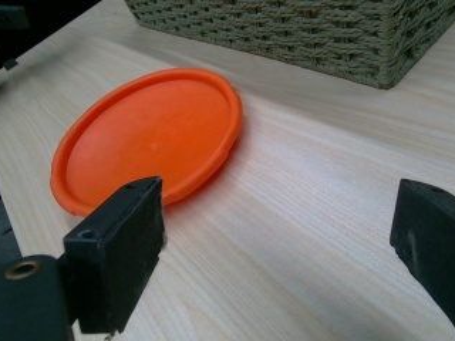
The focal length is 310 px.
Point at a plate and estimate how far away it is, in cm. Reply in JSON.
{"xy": [148, 139], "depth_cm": 25.3}
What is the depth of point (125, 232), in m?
0.071
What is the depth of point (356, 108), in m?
0.202
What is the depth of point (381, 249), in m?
0.144
